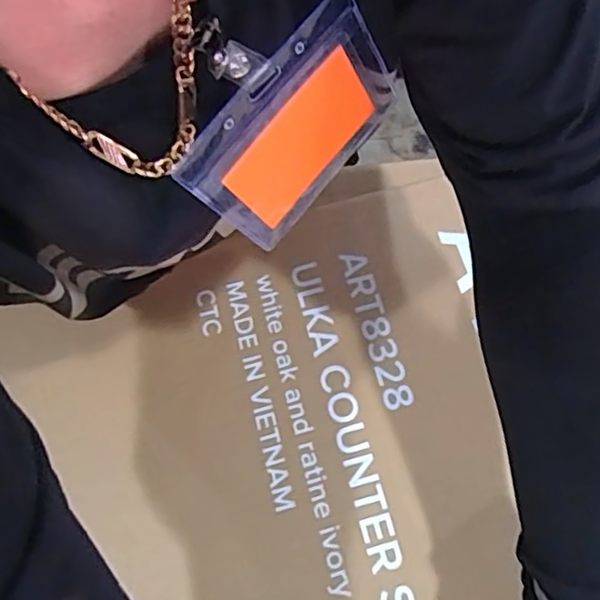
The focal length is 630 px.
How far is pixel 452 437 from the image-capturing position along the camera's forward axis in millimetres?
450

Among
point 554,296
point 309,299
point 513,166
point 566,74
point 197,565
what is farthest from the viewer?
point 309,299

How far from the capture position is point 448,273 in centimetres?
49.4

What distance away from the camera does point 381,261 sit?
50.3cm

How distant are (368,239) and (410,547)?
23.0 centimetres

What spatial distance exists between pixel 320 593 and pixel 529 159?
30.7 centimetres

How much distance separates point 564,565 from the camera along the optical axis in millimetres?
316

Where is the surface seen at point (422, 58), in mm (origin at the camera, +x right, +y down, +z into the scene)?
(53, -104, 266)

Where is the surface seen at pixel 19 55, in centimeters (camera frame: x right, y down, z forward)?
(-9.4, -8.2, 21.3)

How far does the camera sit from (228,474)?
45.3 cm

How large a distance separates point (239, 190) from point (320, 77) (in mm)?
59

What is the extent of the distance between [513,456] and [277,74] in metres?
0.24

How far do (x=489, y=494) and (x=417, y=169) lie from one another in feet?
0.88

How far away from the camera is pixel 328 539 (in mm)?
435

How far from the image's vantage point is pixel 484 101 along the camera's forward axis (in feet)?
0.86

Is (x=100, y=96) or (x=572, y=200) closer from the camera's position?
(x=100, y=96)

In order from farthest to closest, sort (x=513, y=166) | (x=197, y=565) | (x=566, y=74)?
(x=197, y=565), (x=513, y=166), (x=566, y=74)

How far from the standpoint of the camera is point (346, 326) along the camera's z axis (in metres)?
0.49

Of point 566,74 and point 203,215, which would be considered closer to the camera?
point 566,74

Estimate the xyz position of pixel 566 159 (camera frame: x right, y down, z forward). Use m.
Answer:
(0.117, -0.061, 0.269)

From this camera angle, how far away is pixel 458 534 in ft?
1.41

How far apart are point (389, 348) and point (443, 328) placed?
45 mm

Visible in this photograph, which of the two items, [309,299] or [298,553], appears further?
[309,299]
